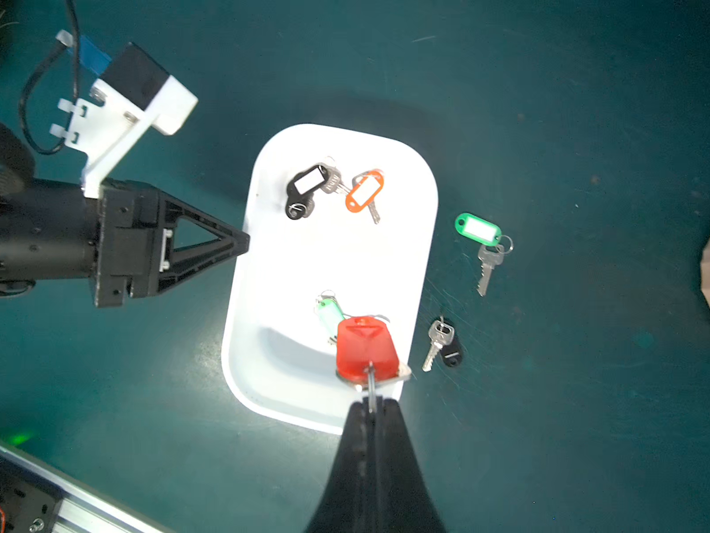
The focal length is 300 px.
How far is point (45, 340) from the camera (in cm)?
35.3
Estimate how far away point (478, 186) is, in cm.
31.6
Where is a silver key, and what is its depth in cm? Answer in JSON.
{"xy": [442, 332], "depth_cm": 32.0}
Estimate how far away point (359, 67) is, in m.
0.32
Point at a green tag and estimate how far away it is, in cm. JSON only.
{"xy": [475, 228], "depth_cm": 31.1}
